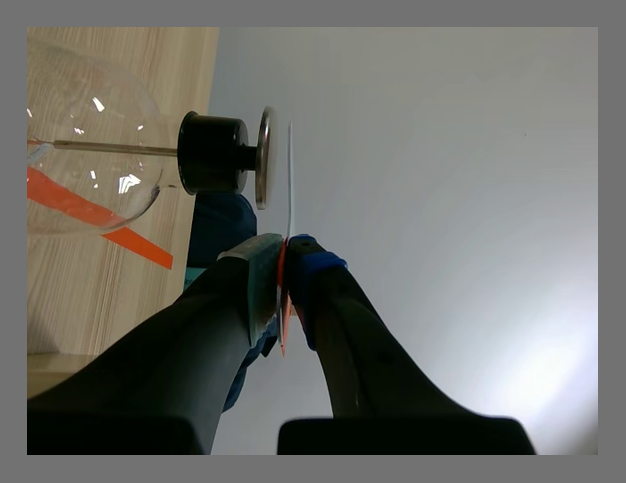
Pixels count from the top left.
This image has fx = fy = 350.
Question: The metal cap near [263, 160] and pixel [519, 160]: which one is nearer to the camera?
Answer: metal cap near [263, 160]

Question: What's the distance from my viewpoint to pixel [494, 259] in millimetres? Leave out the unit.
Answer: 1107

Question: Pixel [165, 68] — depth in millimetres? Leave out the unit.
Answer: 415

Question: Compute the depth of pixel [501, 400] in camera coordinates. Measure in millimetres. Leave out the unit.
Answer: 1491

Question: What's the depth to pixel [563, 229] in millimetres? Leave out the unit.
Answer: 1059

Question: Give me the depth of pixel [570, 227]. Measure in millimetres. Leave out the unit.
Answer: 1056

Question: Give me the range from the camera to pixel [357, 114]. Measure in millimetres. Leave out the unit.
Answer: 894

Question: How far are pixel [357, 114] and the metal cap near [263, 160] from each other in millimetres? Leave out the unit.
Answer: 799

